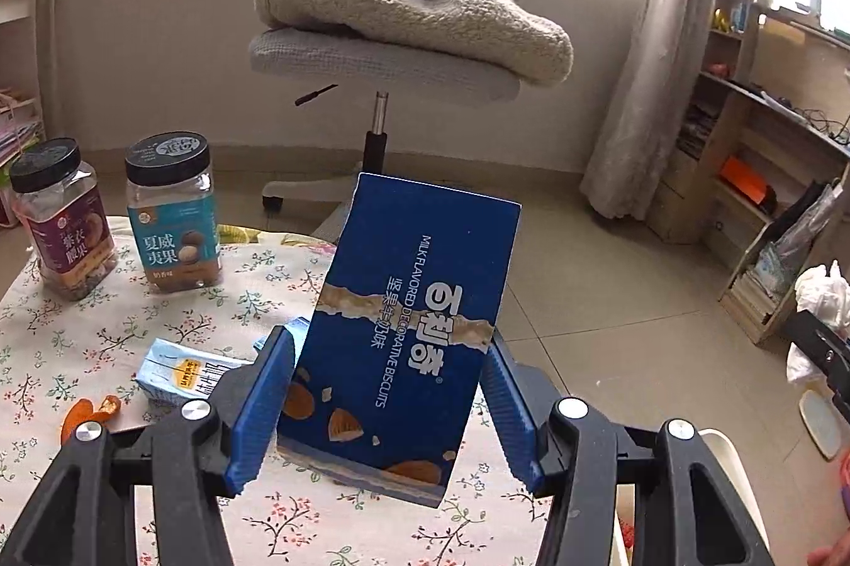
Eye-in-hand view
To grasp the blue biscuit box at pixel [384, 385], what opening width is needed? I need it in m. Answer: 0.051
